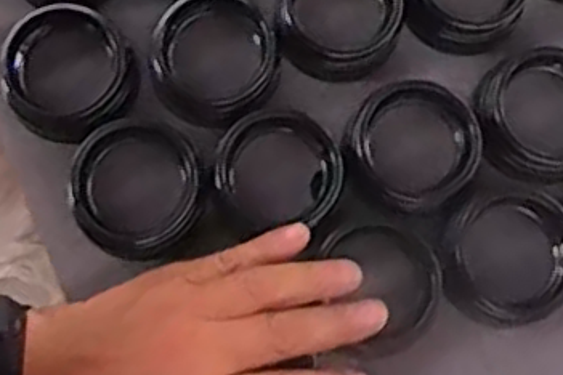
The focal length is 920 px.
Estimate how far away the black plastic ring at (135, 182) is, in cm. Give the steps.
Opposite edges: (135, 119), (135, 261)
Actual span ≈ 6.9 cm
Span in the image = 261 - 119 = 142 px
Distance = focal length × actual span / span in the image = 920 × 6.9 / 142 = 44.7 cm
